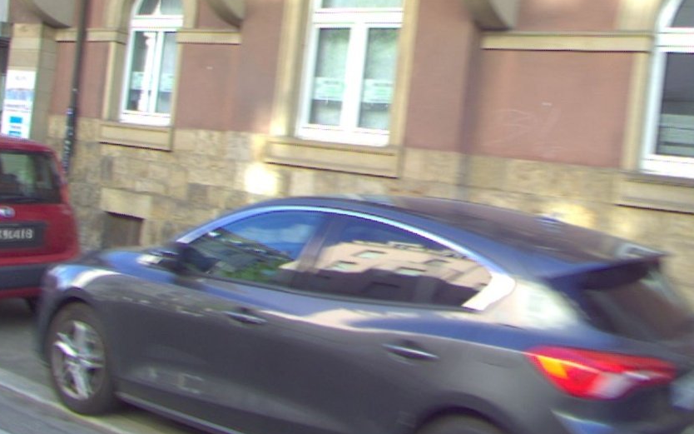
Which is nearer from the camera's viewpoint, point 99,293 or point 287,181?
point 99,293

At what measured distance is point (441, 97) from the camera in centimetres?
778

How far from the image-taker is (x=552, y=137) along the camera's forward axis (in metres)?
7.34

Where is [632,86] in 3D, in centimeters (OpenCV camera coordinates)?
(248, -109, 687)

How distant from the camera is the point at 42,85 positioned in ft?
39.5

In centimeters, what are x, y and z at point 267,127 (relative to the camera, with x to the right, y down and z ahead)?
(-85, -96, 921)

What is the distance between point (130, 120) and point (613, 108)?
6839 mm

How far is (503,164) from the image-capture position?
25.0ft

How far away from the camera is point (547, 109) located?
7.38 metres

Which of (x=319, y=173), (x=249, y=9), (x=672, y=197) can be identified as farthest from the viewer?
(x=249, y=9)

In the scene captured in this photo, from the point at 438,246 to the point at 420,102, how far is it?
4483 millimetres

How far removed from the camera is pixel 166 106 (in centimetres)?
1136

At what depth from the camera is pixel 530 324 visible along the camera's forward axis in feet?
11.0

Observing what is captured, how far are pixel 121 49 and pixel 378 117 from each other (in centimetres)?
430

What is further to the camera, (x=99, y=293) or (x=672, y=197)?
(x=672, y=197)

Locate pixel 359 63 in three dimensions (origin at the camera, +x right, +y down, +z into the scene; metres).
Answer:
(0.15, -1.56, 8.74)

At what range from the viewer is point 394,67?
27.0 feet

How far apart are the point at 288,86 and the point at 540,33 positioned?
295 centimetres

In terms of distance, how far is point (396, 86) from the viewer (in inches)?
321

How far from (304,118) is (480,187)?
93.3 inches

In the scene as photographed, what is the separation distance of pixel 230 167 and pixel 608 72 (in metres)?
4.42

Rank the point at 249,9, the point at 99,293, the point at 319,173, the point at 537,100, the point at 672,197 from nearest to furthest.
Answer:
the point at 99,293 < the point at 672,197 < the point at 537,100 < the point at 319,173 < the point at 249,9

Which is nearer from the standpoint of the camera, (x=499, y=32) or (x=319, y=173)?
(x=499, y=32)
